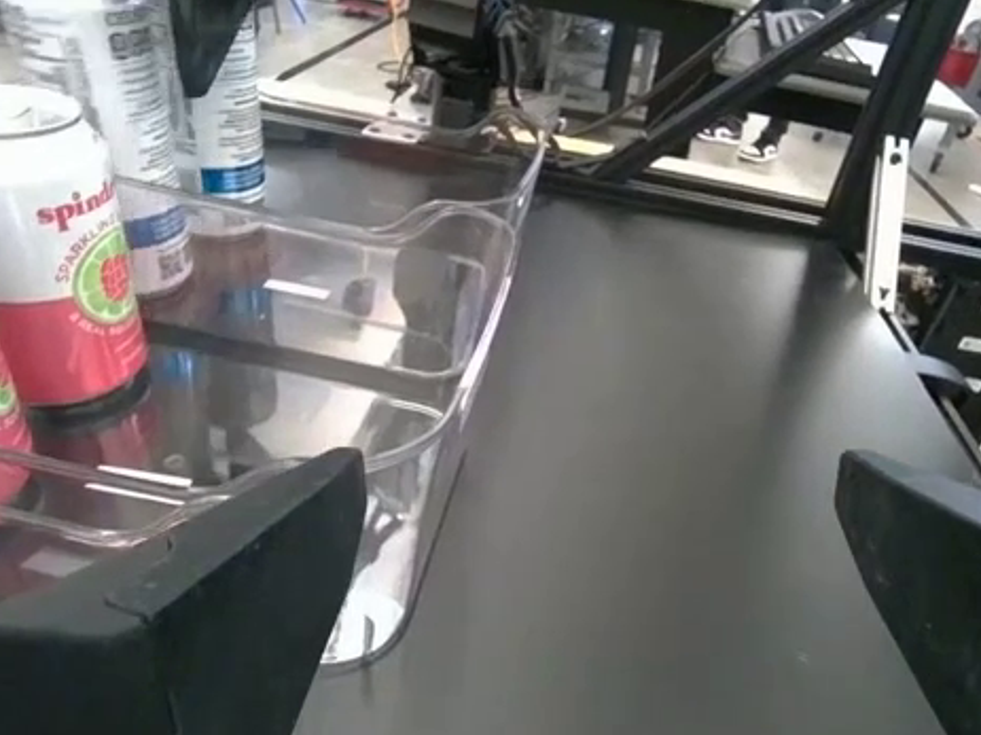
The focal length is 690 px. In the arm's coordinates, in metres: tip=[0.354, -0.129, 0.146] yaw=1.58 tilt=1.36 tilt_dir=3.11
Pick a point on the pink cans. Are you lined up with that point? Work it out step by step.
Pink cans: at (45, 255)
Where the gripper would land if lowered straight down: below the picture
Offset right in the picture ≈ -0.197 m
Offset up in the picture ≈ 0.166 m
Picture right, in the arm's axes = (cos(yaw), sin(yaw)) = (cos(1.58), sin(1.58)) = (-0.009, 1.000)
Picture up, in the arm's axes = (-sin(yaw), cos(yaw)) = (-1.000, -0.009)
Move = offset right × picture right + offset up × picture up = -0.197 × (-0.009, 1.000) + 0.166 × (-1.000, -0.009) = (-0.164, -0.198) m
Goal = tip + move = (0.354, -0.129) + (-0.164, -0.198) = (0.190, -0.327) m
Length of the move = √((-0.164)² + (-0.198)²) = 0.257 m
Lined up (within 0.02 m)? 0.257 ≥ 0.02, so no
